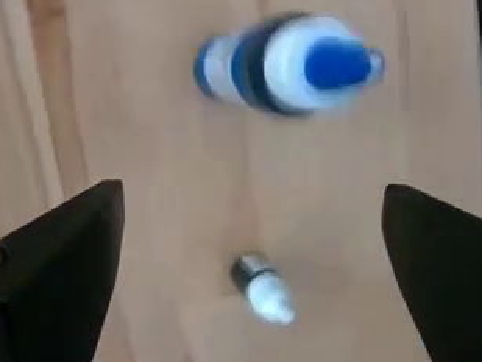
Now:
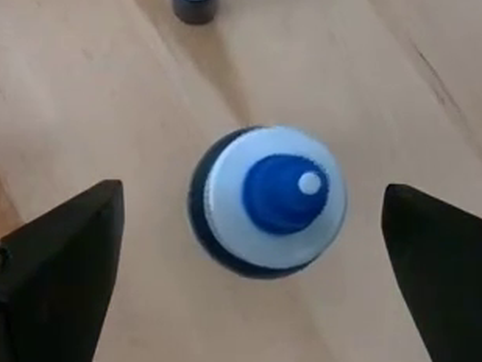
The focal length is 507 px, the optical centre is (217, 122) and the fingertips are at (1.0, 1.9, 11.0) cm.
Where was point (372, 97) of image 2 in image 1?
[357, 14]
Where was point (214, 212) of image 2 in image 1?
[276, 65]
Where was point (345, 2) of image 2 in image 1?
out of view
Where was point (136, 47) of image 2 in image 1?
out of view
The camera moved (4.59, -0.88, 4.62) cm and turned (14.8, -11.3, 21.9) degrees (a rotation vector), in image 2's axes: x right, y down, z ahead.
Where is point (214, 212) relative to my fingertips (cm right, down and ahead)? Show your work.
Match in image 1: (276, 65)
Lens distortion: small
With the camera's turn undone = (276, 65) rotated by (-14.8, 11.3, -21.9) degrees = (377, 156)
Shift in x = 377 - 214 = 163 px
Pixels from centre = 377 - 217 = 160 px
Depth = (focal length × move right - pixels from centre × move ahead) / shift = (507 × 4.59 - 160 × 4.62) / 163 = (2327.13 - 739.2) / 163 = 1587.93 / 163 = 9.7 cm
Right of the camera = (x - centre x) × depth / focal length = (214 - 217) × 9.7 / 507 = -0.1 cm
Down from the camera = (y - centre y) × depth / focal length = (212 - 122) × 9.7 / 507 = 1.7 cm
From the fingertips = (right, down, depth) - fingertips = (-0.1, 1.7, 9.7) - (1.0, 1.9, 11.0) = (-1.1, -0.2, -1.3) cm
Between the fingers? yes
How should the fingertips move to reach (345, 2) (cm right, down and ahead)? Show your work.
Match in image 1: out of view, so can't triangulate
Depth ≈ 20.6 cm
Right of the camera = (x - centre x) × depth / focal length = (345 - 217) × 20.6 / 507 = 5.2 cm
Down from the camera = (y - centre y) × depth / focal length = (2 - 122) × 20.6 / 507 = -4.9 cm
From the fingertips = (right, down, depth) - fingertips = (5.2, -4.9, 20.6) - (1.0, 1.9, 11.0) = (4.2, -6.8, 9.6) cm
Between the fingers? no
